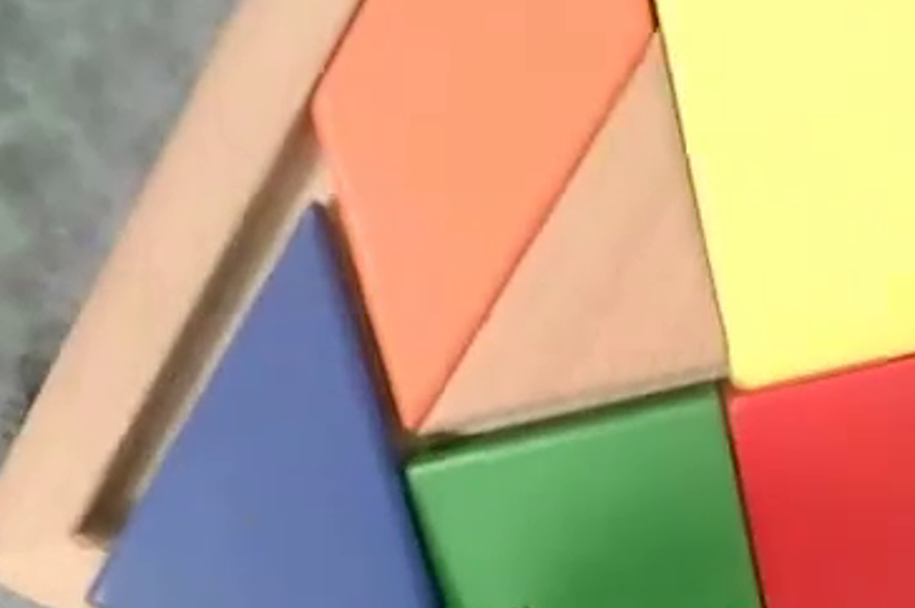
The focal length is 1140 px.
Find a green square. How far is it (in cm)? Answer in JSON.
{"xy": [597, 523], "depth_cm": 12.8}
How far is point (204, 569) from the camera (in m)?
0.130
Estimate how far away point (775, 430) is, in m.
0.125
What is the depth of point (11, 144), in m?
0.123
